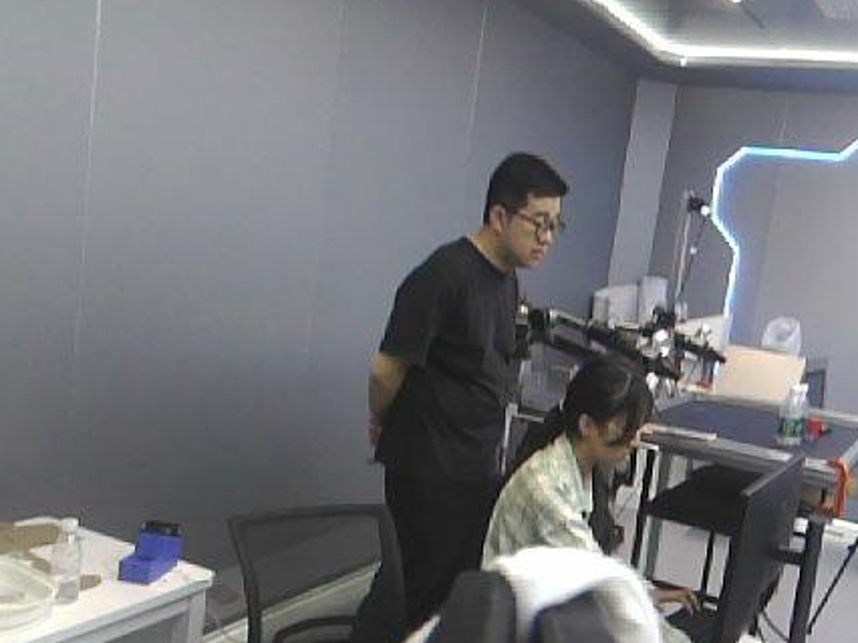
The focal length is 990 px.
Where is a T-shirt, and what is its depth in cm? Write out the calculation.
Location: (452, 325)
Opposite edges: (442, 476), (454, 243)
Size in the image = sqrt((454 - 442)**2 + (476 - 243)**2) = 233 px
Real size ~ 53.0 cm
Depth = focal length * real size / size in the image = 990 * 53.0 / 233 = 225.2 cm
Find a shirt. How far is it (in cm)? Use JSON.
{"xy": [544, 504], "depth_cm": 196.6}
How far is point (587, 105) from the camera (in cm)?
488.9
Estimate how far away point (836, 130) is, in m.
4.891
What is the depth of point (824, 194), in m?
4.921
